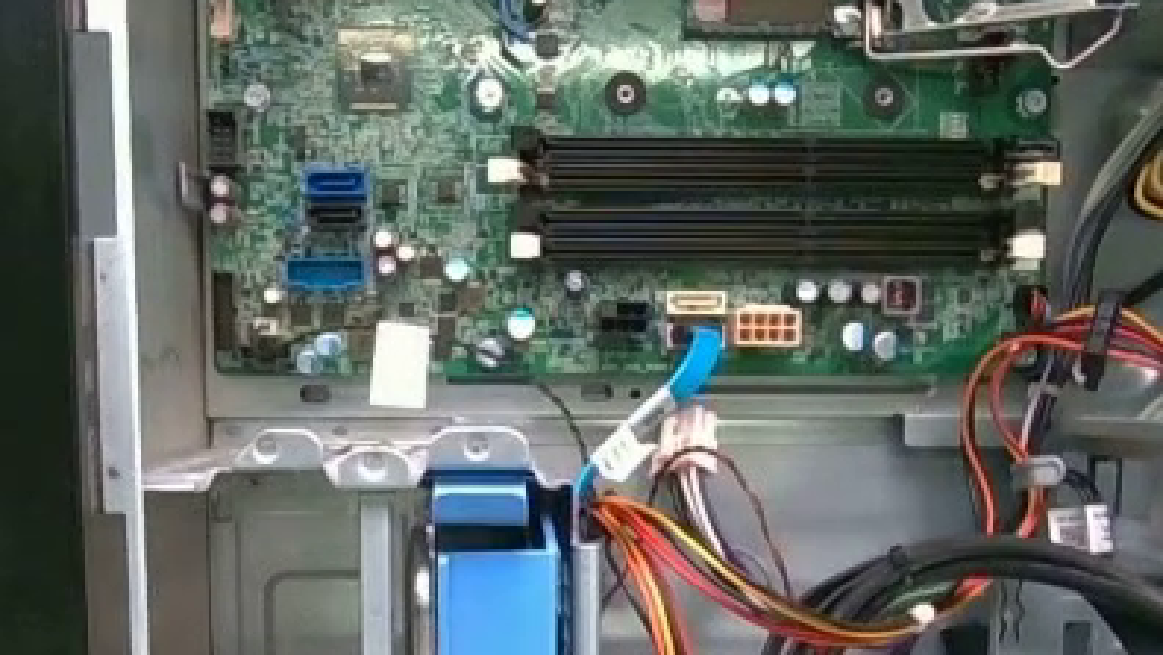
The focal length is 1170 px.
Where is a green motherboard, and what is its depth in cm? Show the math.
Pixel: (547, 110)
Edges: (204, 82), (1049, 82)
Size in the image = 1049 − 204 = 845 px
True size ≈ 24.8 cm
Distance from the camera = focal length × true size ÷ size in the image = 1170 × 24.8 ÷ 845 = 34.3 cm
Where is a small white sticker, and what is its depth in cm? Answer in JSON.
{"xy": [403, 345], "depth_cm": 29.4}
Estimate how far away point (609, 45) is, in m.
0.337
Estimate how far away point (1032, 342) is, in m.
0.323
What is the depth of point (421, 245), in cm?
33.9
